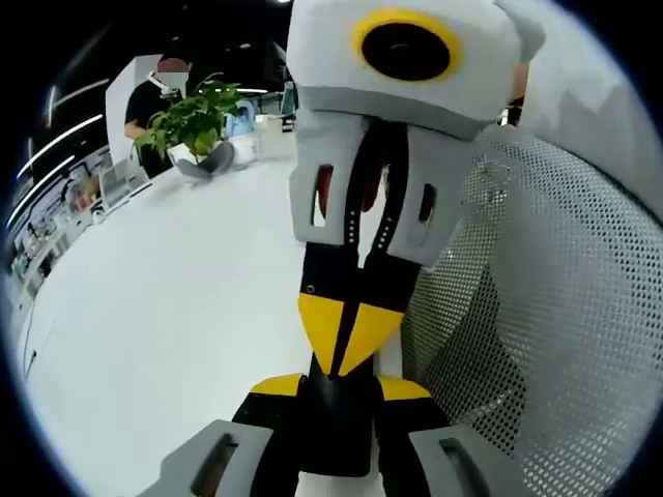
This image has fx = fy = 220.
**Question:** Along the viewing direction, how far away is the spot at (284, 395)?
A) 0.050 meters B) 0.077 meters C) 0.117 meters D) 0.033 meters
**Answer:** B)

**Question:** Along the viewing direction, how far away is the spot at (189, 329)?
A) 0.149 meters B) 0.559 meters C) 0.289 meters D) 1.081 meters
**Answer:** A)

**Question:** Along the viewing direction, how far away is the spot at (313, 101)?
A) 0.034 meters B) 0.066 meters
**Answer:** B)

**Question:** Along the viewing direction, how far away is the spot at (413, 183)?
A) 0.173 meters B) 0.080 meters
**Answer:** B)

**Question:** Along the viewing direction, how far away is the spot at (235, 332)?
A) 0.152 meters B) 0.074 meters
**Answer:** A)

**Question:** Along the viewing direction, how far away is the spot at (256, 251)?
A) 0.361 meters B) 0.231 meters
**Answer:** B)

